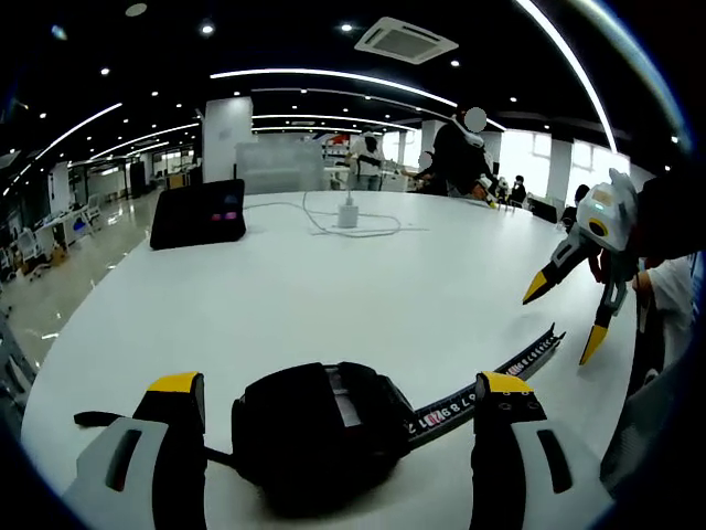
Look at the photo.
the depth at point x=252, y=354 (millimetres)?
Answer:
192
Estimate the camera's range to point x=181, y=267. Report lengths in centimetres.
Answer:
32.7
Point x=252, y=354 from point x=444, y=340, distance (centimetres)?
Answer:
19.1
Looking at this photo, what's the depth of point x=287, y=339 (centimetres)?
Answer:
21.6
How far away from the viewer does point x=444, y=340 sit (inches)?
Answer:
8.7
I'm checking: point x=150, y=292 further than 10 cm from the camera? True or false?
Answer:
true
